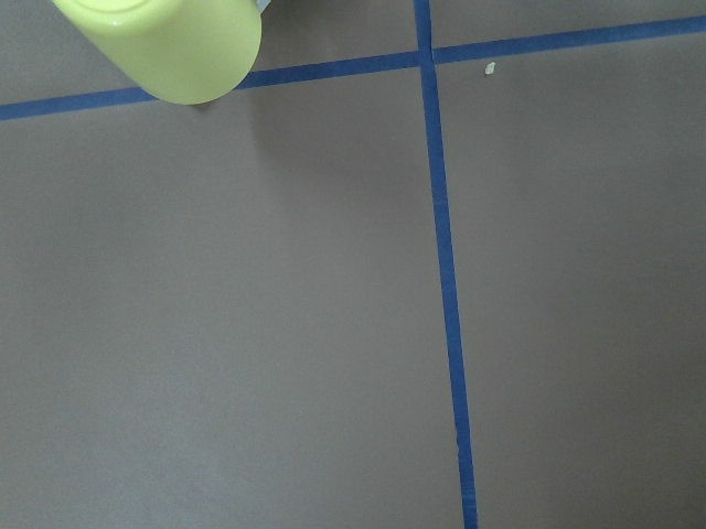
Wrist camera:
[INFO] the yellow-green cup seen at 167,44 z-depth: 200 mm.
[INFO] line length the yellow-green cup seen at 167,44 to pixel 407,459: 294 mm.
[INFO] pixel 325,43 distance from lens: 328 mm.
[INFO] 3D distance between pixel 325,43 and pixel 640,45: 198 mm.
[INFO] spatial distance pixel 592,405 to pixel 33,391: 390 mm.
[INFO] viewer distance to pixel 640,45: 322 mm.
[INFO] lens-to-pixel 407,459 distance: 359 mm.
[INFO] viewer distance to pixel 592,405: 350 mm.
